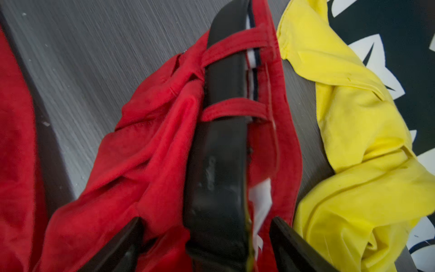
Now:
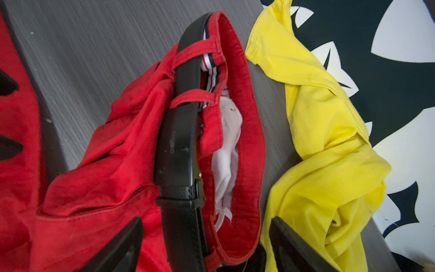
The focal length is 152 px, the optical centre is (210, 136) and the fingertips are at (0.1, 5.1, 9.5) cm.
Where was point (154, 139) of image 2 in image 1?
[183, 167]
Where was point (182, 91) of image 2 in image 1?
[218, 98]
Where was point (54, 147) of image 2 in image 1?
[53, 156]
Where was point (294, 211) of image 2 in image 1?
[326, 231]
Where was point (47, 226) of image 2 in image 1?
out of view
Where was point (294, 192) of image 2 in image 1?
[324, 208]
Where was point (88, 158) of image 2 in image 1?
[98, 183]
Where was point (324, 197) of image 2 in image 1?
[360, 217]
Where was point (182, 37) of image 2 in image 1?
[212, 24]
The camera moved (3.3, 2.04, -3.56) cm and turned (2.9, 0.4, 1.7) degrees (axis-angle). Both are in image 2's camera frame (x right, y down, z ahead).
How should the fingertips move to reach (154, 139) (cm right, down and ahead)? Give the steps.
Match in image 1: (183, 167)
Lens distortion: small
Corrected for the turn = (183, 167) rotated by (-2.9, -0.4, -1.7) degrees = (183, 176)
Shift in y = 176 - 139 = 37 px
Pixels from centre = 176 - 136 = 40 px
Depth = (focal length * move down - pixels from centre * move ahead) / shift = (152 * 2.04 - 40 * (-3.56)) / 37 = (310.08 - (-142.4)) / 37 = 452.48 / 37 = 12.2 cm
Right of the camera = (x - centre x) * depth / focal length = (154 - 210) * 12.2 / 152 = -4.5 cm
Down from the camera = (y - centre y) * depth / focal length = (139 - 136) * 12.2 / 152 = 0.2 cm
From the fingertips = (right, down, depth) - fingertips = (-4.5, 0.2, 12.2) - (0.1, 5.1, 9.5) = (-4.6, -4.9, 2.7) cm
Would the fingertips close on that exact spot? no
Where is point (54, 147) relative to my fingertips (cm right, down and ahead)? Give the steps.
Match in image 1: (53, 156)
Lens distortion: small
Corrected for the turn = (53, 156) rotated by (-2.9, -0.4, -1.7) degrees = (50, 169)
Shift in y = 169 - 147 = 22 px
Pixels from centre = 169 - 136 = 33 px
Depth = (focal length * move down - pixels from centre * move ahead) / shift = (152 * 2.04 - 33 * (-3.56)) / 22 = (310.08 - (-117.48)) / 22 = 427.56 / 22 = 19.4 cm
Right of the camera: about -19.9 cm
Down from the camera: about 1.2 cm
From the fingertips = (right, down, depth) - fingertips = (-19.9, 1.2, 19.4) - (0.1, 5.1, 9.5) = (-20.0, -3.9, 9.9) cm
Would the fingertips close on that exact spot? no
